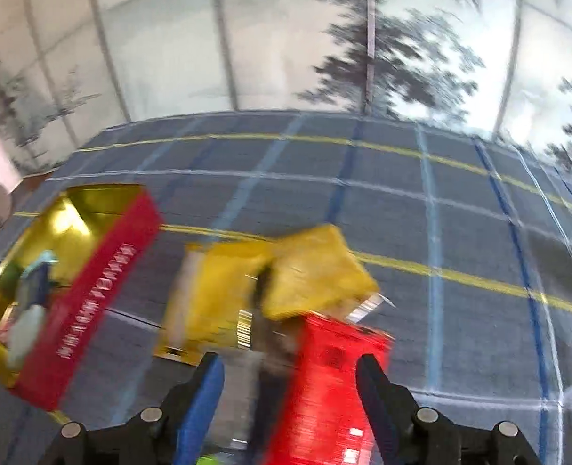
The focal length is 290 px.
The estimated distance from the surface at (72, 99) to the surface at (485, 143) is 161.5 centimetres.
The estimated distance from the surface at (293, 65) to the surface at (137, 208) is 83.1 centimetres.
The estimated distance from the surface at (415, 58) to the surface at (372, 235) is 79.2 centimetres.
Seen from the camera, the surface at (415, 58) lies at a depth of 72.2 centimetres.
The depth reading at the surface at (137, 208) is 25.4 centimetres.
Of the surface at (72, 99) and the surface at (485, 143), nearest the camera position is the surface at (485, 143).
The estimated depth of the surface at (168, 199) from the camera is 33.5 centimetres.
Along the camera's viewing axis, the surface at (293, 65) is 86.3 centimetres out.
